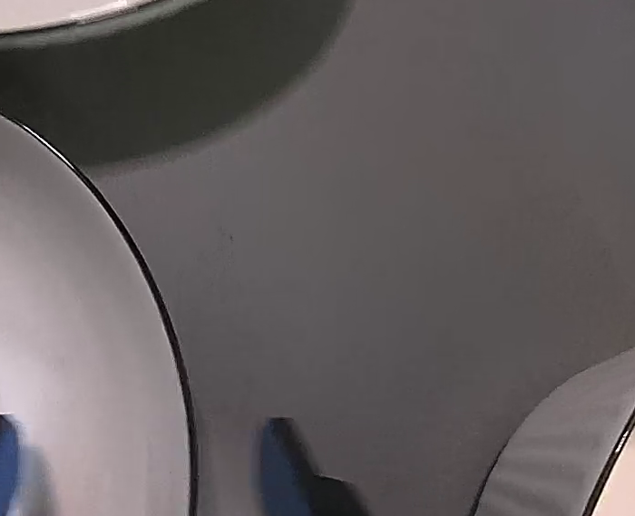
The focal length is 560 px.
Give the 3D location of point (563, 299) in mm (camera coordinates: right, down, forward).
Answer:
(82, 12, 172)

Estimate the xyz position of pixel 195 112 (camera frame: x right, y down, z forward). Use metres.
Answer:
(-0.033, -0.042, 0.155)

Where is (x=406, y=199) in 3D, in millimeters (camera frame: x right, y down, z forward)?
(27, -17, 165)

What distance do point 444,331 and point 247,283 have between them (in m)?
0.059

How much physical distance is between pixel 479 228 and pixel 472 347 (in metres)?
0.035

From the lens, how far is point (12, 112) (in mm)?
142

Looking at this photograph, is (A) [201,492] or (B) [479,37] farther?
(B) [479,37]

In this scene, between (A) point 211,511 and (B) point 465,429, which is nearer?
(A) point 211,511

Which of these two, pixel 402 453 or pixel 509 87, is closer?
pixel 402 453

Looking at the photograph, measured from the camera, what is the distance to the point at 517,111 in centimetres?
18.3

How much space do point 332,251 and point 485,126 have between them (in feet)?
0.231

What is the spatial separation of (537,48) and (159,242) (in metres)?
0.156

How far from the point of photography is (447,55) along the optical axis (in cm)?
18.0

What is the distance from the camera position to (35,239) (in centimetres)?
13.0

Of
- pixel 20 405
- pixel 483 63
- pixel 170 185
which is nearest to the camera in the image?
pixel 20 405

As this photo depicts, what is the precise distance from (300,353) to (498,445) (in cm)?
6.9

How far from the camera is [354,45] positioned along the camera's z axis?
0.565 ft

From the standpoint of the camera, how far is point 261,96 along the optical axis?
0.528ft

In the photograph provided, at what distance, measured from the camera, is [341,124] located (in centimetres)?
16.5

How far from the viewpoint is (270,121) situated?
160mm

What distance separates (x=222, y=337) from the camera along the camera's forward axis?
144 millimetres

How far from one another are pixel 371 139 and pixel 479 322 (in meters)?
0.062

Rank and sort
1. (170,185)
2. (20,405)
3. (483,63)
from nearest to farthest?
(20,405), (170,185), (483,63)
